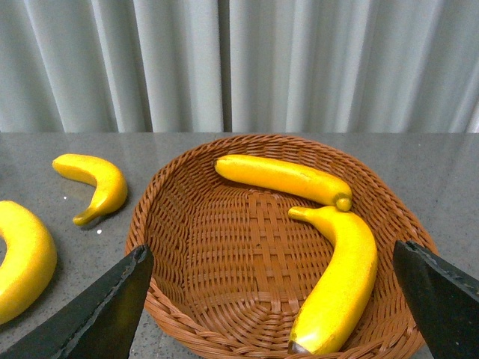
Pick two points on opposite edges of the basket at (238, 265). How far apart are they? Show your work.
True size ~ 24.6 cm
Edge pixels: (126, 246), (435, 246)
Apparent size = 435 - 126 = 309 px
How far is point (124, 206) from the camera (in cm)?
39.9
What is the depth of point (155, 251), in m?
0.259
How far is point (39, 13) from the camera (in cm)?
51.1
